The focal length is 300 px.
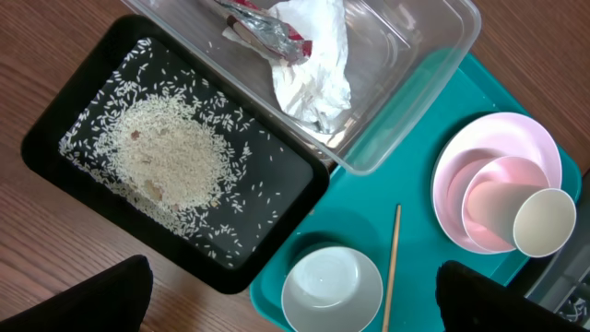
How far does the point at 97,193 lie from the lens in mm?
334

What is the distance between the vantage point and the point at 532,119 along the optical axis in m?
0.378

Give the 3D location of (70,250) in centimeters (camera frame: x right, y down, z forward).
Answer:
(-26.0, 9.6, 34.1)

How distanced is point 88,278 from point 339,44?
391 mm

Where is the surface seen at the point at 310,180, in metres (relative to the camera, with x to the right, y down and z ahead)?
(0.017, 0.016, 0.369)

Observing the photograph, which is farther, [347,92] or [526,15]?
[526,15]

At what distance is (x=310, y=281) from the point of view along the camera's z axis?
0.384 m

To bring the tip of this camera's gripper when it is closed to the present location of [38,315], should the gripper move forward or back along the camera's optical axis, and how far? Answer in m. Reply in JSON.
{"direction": "back", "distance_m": 0.037}

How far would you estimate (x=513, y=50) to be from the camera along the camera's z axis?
1.270 ft

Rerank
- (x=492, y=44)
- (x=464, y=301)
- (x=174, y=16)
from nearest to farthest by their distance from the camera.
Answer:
(x=464, y=301)
(x=174, y=16)
(x=492, y=44)

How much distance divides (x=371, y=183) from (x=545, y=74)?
11.02 inches

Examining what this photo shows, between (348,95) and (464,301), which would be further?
(348,95)

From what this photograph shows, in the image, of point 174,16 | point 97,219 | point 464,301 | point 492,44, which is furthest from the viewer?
point 492,44

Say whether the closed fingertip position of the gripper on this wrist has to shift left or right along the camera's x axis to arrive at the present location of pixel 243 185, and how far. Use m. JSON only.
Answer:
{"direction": "left", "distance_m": 0.061}

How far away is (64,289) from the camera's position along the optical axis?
1.139ft

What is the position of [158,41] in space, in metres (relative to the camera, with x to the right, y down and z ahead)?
(-0.150, -0.136, 0.323)

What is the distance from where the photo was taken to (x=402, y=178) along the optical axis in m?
0.386

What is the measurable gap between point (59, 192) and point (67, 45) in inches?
6.24

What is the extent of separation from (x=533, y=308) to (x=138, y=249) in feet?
1.246

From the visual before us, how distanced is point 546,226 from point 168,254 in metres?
0.423

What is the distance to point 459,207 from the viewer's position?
35.9 centimetres

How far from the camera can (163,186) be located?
34.3cm

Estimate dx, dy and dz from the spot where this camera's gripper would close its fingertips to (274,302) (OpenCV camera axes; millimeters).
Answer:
(-27, 141, 291)

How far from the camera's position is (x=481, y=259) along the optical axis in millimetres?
421

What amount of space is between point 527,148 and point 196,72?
43.2cm

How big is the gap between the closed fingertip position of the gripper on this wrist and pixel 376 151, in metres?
0.216
